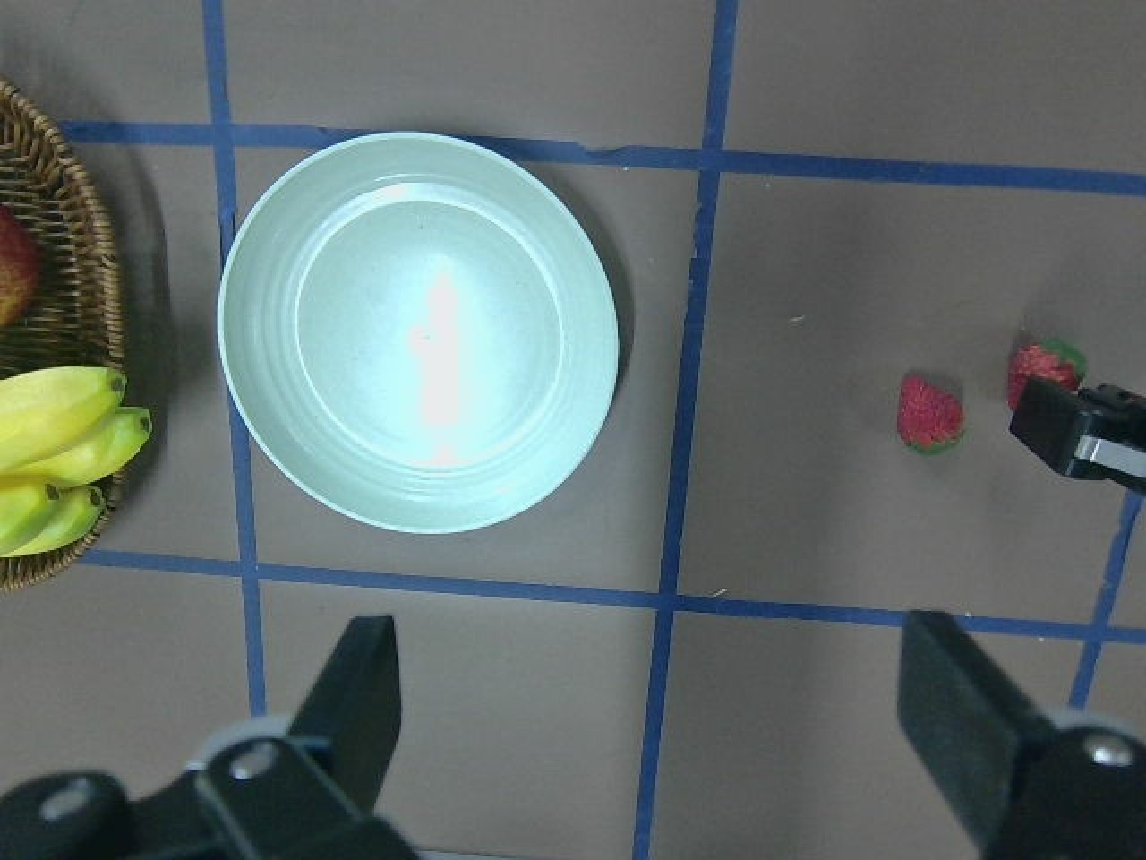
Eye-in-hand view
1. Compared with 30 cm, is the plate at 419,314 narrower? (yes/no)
Yes.
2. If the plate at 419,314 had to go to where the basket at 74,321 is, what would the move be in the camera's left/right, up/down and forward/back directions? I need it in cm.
left 18.0 / down 0.2 / forward 0.8
